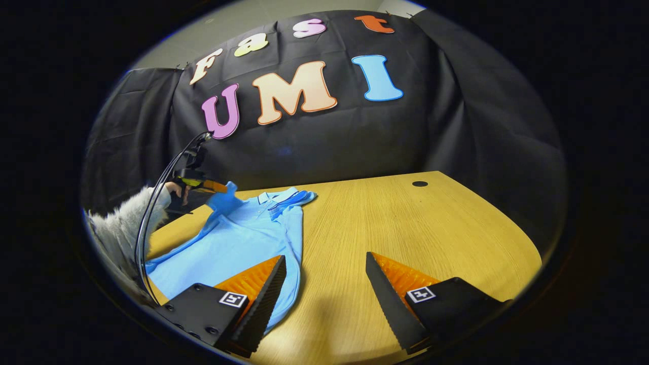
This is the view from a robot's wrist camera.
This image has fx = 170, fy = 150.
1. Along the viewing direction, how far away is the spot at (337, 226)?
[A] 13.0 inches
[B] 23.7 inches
A
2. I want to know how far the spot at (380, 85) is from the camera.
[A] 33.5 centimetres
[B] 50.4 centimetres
B
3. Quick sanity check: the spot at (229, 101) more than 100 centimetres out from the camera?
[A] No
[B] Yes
A
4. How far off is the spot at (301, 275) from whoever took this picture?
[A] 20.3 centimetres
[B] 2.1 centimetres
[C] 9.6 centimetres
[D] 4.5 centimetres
A
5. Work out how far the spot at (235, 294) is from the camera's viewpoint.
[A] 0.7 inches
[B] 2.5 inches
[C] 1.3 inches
B
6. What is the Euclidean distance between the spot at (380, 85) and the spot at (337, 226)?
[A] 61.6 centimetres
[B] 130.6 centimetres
A
